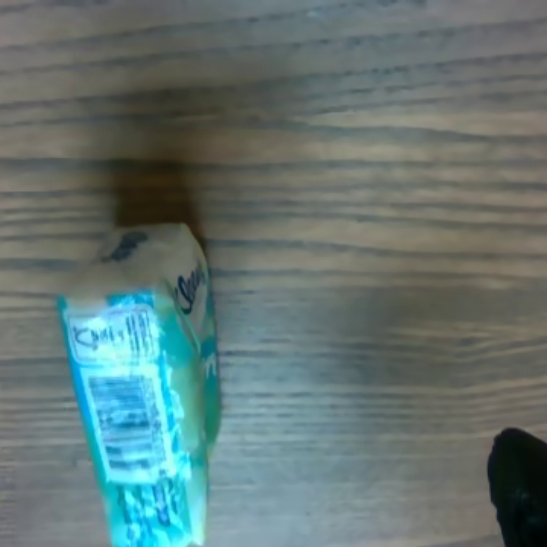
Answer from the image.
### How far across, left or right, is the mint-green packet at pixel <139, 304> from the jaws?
0.9 in left

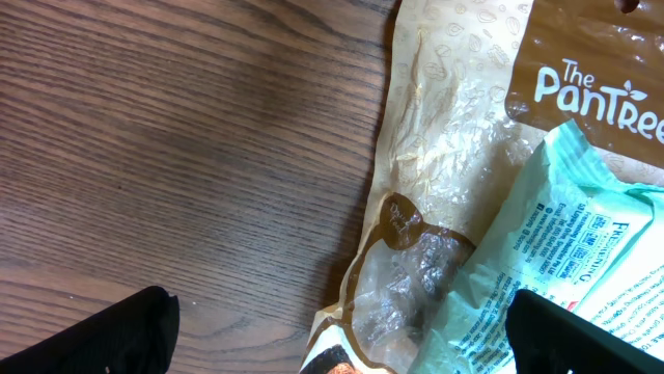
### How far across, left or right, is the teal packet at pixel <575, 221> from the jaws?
2.6 in right

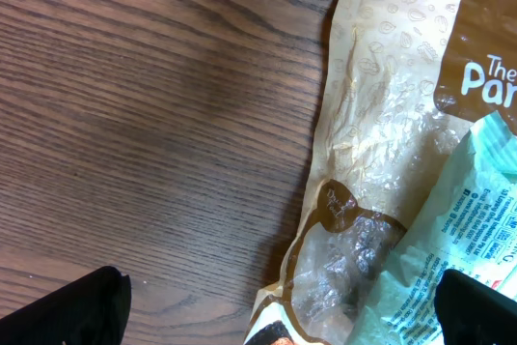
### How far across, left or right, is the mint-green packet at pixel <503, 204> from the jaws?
2.7 in right

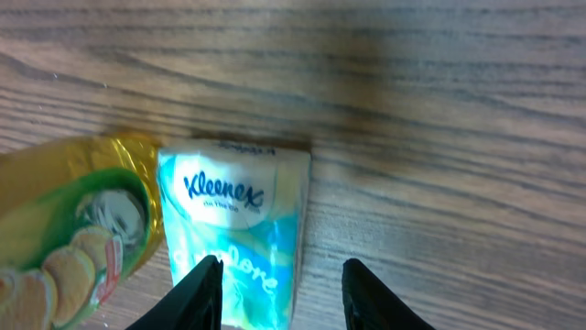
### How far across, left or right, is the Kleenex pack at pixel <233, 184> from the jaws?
0.8 in left

